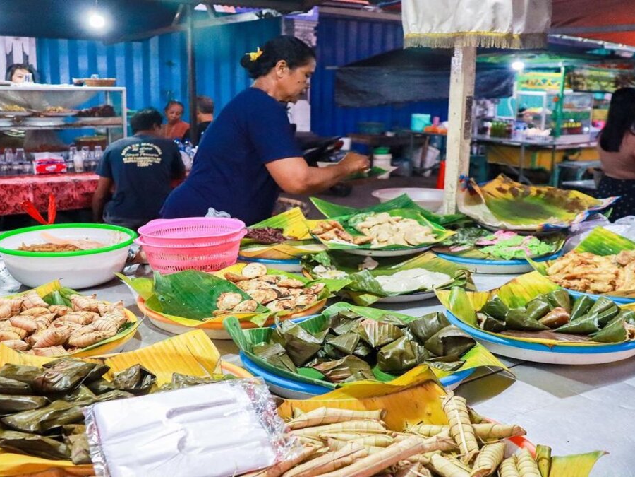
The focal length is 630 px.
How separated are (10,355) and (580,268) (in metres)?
1.93

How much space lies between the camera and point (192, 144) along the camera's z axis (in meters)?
7.25

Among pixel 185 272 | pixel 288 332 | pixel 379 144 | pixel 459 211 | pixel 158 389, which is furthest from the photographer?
pixel 379 144

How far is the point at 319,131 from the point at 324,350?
32.2ft

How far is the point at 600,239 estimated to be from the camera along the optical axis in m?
2.75

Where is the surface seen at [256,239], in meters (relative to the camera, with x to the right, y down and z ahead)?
(-0.27, 0.00, 2.75)

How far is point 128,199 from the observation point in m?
5.39

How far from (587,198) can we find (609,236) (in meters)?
0.67

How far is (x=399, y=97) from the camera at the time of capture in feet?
36.1

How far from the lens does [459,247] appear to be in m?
2.83

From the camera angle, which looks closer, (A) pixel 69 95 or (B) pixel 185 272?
(B) pixel 185 272

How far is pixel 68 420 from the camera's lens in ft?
3.80

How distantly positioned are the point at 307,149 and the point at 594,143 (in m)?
5.10

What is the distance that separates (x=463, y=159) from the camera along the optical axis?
328cm

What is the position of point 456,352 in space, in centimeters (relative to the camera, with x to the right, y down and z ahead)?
(35, 29, 159)

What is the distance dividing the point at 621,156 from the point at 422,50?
15.1 ft

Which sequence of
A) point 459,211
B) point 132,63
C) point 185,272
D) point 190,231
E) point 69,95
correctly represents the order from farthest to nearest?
point 132,63
point 69,95
point 459,211
point 190,231
point 185,272

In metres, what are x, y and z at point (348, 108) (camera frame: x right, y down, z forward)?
(0.55, -2.29, 11.16)

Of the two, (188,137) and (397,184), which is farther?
(397,184)

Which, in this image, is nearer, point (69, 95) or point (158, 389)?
point (158, 389)

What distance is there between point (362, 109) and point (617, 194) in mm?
6517

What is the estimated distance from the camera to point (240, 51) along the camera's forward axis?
1002 cm

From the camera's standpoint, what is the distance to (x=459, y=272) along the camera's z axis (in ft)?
7.62
